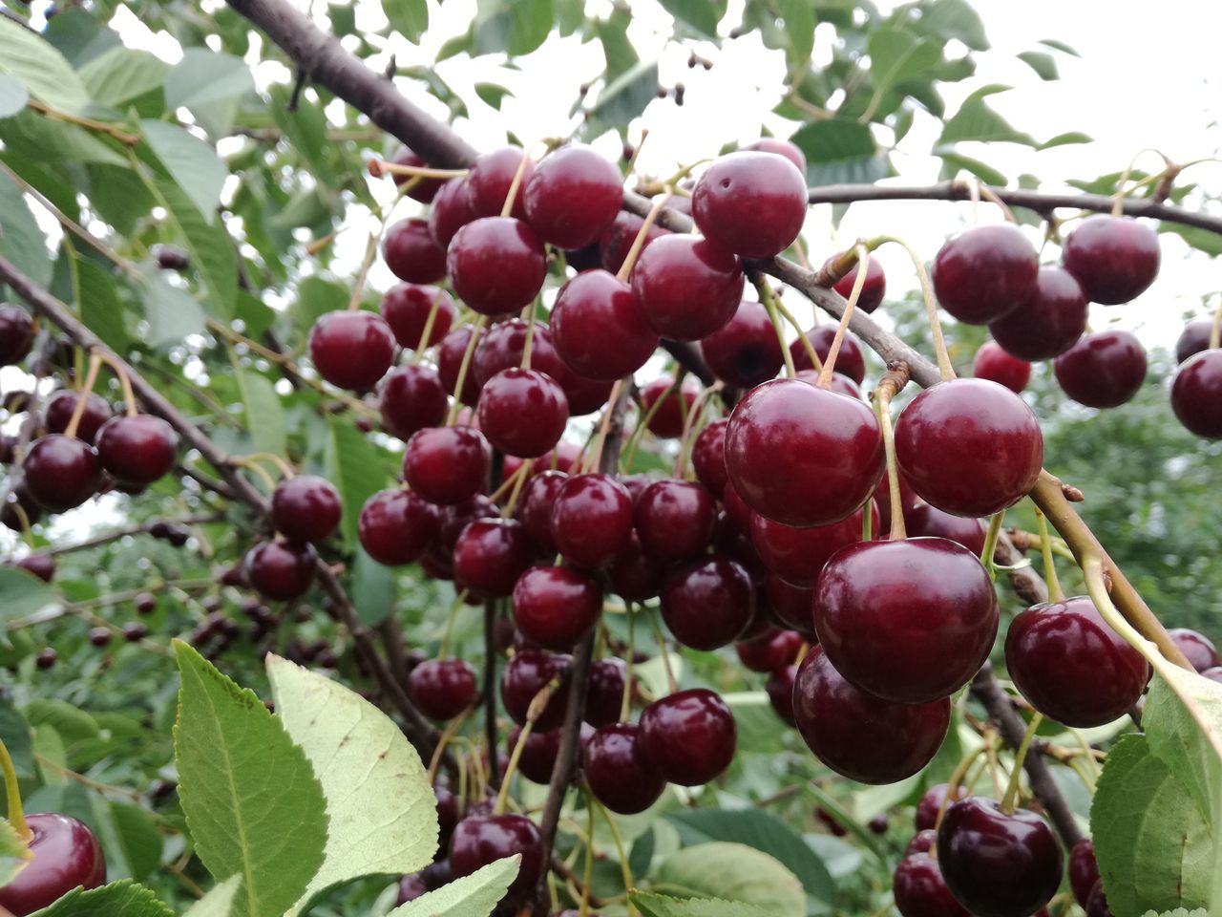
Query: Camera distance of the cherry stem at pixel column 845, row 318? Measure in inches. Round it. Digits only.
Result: 6
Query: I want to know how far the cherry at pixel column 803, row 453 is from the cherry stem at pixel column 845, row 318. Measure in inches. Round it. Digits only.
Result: 1
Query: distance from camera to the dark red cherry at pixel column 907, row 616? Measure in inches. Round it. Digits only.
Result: 5
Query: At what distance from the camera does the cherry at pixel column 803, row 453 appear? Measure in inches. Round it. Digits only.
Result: 6
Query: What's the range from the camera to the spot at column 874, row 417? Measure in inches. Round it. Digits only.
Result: 6
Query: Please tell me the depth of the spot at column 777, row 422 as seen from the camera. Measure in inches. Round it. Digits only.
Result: 6
